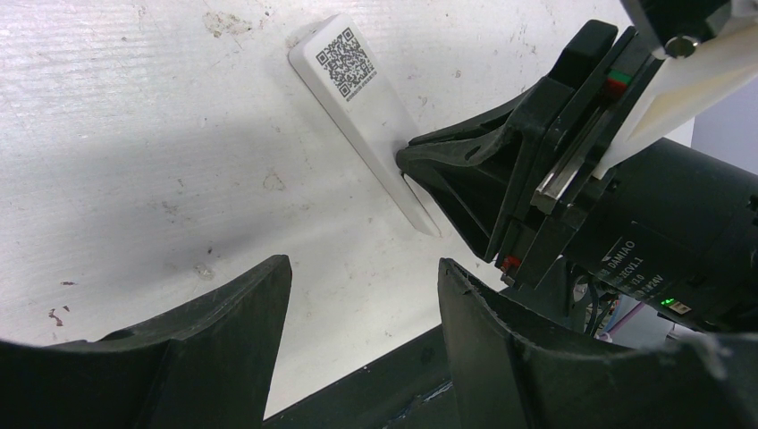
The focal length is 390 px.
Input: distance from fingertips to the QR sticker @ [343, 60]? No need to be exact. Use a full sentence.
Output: From the fingertips, the distance to the QR sticker @ [343, 60] comes to 11 cm.
